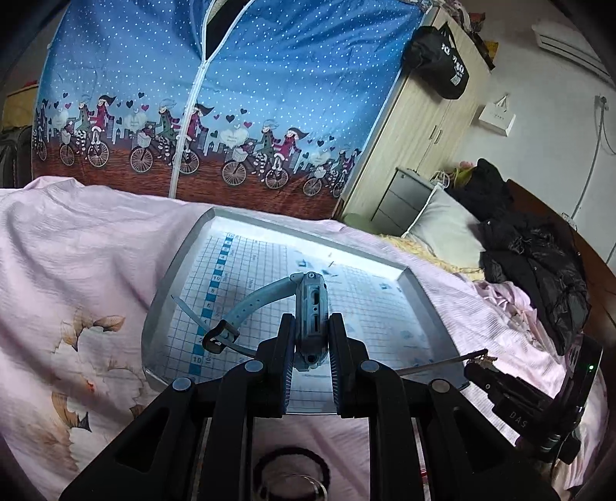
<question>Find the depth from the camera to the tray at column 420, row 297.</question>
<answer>36.4 cm</answer>
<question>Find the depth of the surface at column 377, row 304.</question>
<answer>33.4 cm</answer>
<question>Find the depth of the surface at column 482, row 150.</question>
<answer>112.3 cm</answer>
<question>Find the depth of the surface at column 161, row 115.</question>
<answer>56.1 cm</answer>
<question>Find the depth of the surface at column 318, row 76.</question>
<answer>67.3 cm</answer>
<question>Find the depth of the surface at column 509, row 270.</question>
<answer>60.8 cm</answer>
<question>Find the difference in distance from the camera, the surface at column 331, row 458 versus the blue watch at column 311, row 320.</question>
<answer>2.9 cm</answer>
